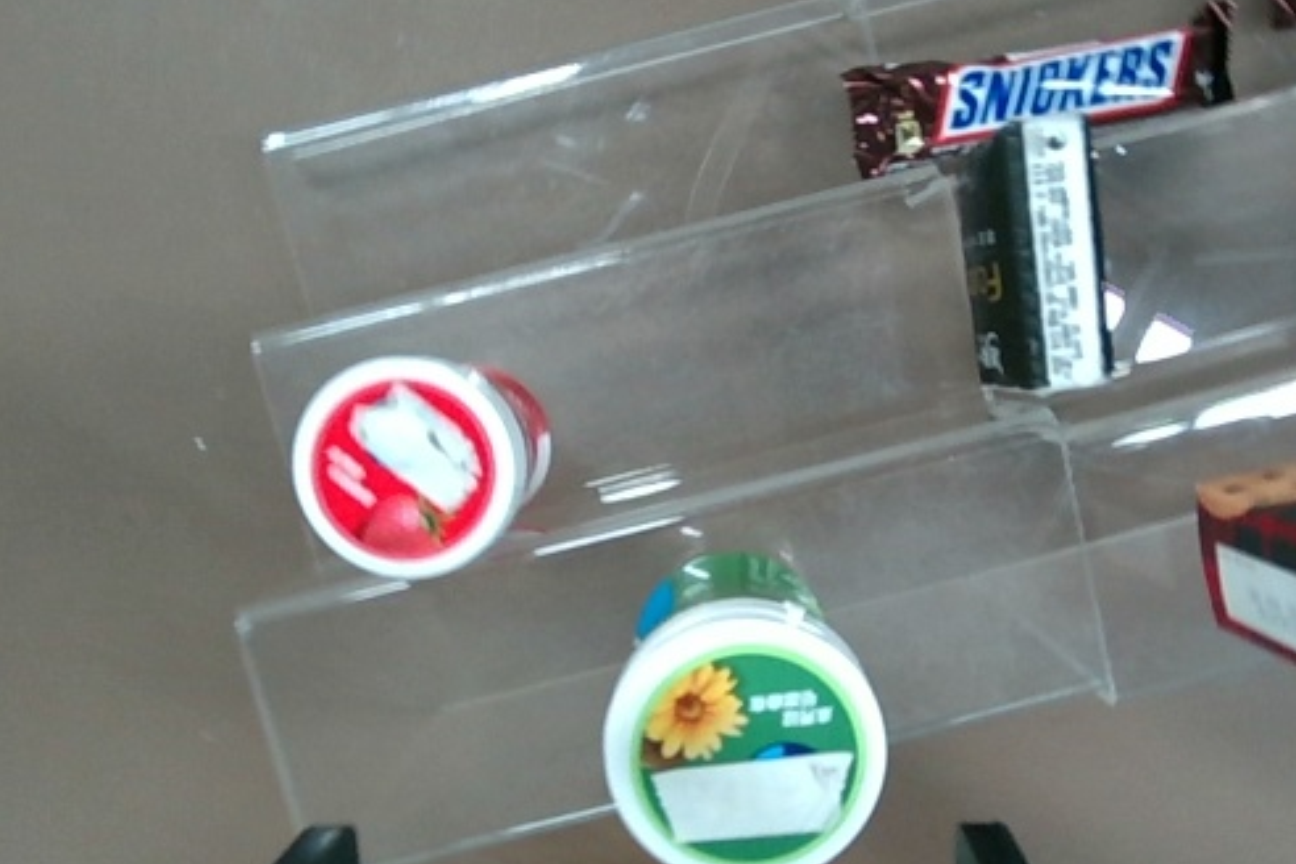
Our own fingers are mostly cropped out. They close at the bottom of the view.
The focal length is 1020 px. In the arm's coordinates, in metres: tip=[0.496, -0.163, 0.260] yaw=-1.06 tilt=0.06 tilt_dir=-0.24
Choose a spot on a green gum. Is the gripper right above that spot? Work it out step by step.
Green gum: at (754, 749)
Going straight down, the gripper lands at: (668, 751)
Gap right in the image ≈ 0.016 m
Gap up in the image ≈ -0.001 m
Image right, in the arm's axes = (cos(yaw), sin(yaw)) = (cos(-1.06), sin(-1.06)) = (0.489, -0.872)
Image up, in the arm's axes = (-sin(yaw), cos(yaw)) = (0.872, 0.489)
Move = gap right × image right + gap up × image up = 0.016 × (0.489, -0.872) + (-0.001) × (0.872, 0.489) = (0.007, -0.014) m
Target = tip + move = (0.496, -0.163) + (0.007, -0.014) = (0.503, -0.177) m
Length of the move = √(0.007² + (-0.014)²) = 0.016 m
Lined up (within 0.02 m)? 0.016 < 0.02, so yes
